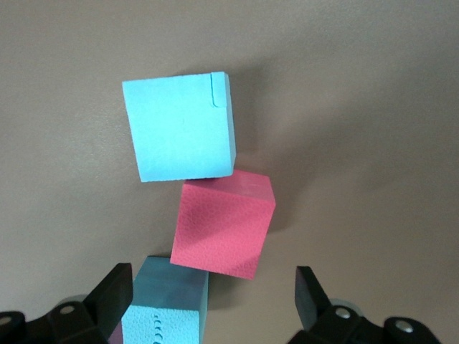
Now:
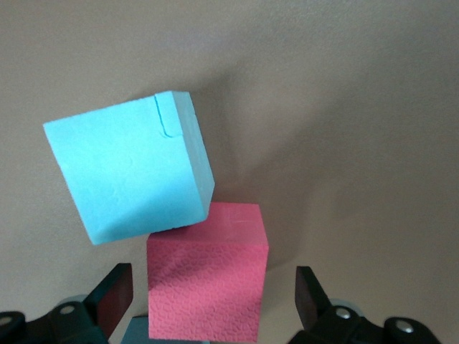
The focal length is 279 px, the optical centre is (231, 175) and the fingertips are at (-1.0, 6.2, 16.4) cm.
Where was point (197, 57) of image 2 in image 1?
[240, 47]
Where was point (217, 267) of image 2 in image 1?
[233, 213]
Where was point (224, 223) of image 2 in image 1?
[241, 184]
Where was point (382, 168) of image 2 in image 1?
[375, 162]
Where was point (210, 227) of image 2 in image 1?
[231, 184]
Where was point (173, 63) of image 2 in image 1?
[219, 49]
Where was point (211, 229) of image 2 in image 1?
[232, 186]
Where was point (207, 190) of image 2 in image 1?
[233, 155]
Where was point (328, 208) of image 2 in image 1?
[325, 188]
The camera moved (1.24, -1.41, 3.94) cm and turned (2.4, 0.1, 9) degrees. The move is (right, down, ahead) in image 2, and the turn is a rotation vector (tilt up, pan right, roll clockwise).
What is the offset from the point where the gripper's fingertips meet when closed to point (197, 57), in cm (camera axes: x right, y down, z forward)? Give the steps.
Match in image 1: (240, 47)
Lens distortion: small
Without the rotation = (240, 47) rotated by (-2.4, -0.1, -9) degrees = (220, 61)
Parallax in x = 220 − 197 = 23 px
Pixels from centre = 220 − 231 = -11 px
Depth = (focal length × move right − pixels from centre × move ahead) ÷ parallax = (279 × 1.24 − (-11) × 3.94) ÷ 23 = (345.96 − (-43.34)) ÷ 23 = 389.3 ÷ 23 = 16.9 cm
Right of the camera = (x − centre x) × depth ÷ focal length = (197 − 231) × 16.9 ÷ 279 = -2.1 cm
Down from the camera = (y − centre y) × depth ÷ focal length = (57 − 175) × 16.9 ÷ 279 = -7.1 cm
From the fingertips = (right, down, depth) − fingertips = (-2.1, -7.1, 16.9) − (-1.0, 6.2, 16.4) = (-1.1, -13.3, 0.5) cm
Between the fingers? no
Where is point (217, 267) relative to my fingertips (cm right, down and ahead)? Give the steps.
Match in image 1: (233, 213)
Lens distortion: small
Without the rotation = (233, 213) rotated by (-2.4, -0.1, -9) degrees = (239, 224)
Parallax in y = 224 − 267 = -43 px
Pixels from centre = 224 − 175 = 49 px
Depth = (focal length × move down − pixels from centre × move ahead) ÷ parallax = (279 × (-1.41) − 49 × 3.94) ÷ (-43) = (-393.39 − 193.06) ÷ (-43) = -586.45 ÷ (-43) = 13.6 cm
Right of the camera = (x − centre x) × depth ÷ focal length = (217 − 231) × 13.6 ÷ 279 = -0.7 cm
Down from the camera = (y − centre y) × depth ÷ focal length = (267 − 175) × 13.6 ÷ 279 = 4.5 cm
From the fingertips = (right, down, depth) − fingertips = (-0.7, 4.5, 13.6) − (-1.0, 6.2, 16.4) = (0.3, -1.7, -2.8) cm
Between the fingers? no
